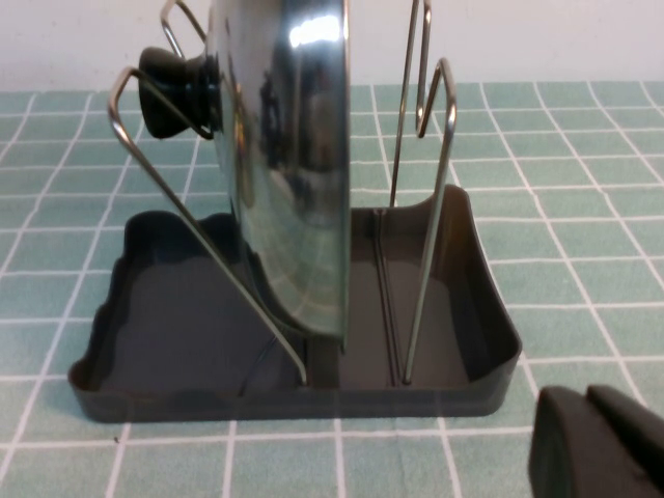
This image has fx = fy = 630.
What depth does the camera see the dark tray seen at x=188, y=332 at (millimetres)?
342 millimetres from the camera.
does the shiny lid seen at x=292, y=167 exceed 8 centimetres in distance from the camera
yes
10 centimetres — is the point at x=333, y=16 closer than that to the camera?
no
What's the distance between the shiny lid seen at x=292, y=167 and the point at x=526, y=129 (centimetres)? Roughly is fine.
It's about 38 centimetres.
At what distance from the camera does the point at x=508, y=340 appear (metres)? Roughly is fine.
0.32 metres or so.
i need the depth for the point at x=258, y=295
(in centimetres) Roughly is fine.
The depth is 25 centimetres.
